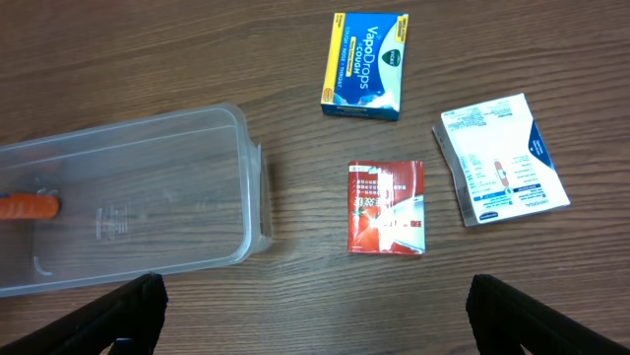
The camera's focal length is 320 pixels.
How wide is the red packet from the gripper's point of view?
A) 0.096 metres
B) 0.068 metres
C) 0.135 metres
D) 0.191 metres
B)
please estimate depth for the red packet
A) 0.181 metres
B) 0.297 metres
B)
Estimate the true distance between the red packet @ (x=386, y=207) and the white box @ (x=500, y=159).
A) 0.233 metres
B) 0.110 metres
B)
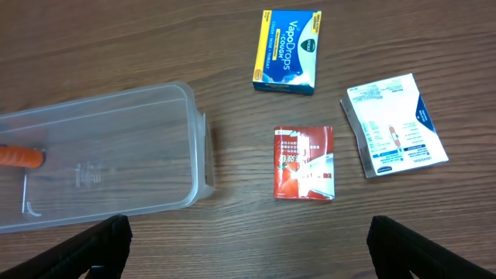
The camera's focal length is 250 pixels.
How wide is the red box @ (x=304, y=163) from the gripper's point of view?
A) 0.068 metres
B) 0.125 metres
A)
please estimate depth for the white box @ (x=394, y=125)
A) 0.284 metres
B) 0.165 metres
A)
Estimate the true distance between the red box @ (x=304, y=163) and the container @ (x=117, y=147).
A) 0.382 metres
B) 0.272 metres
B)
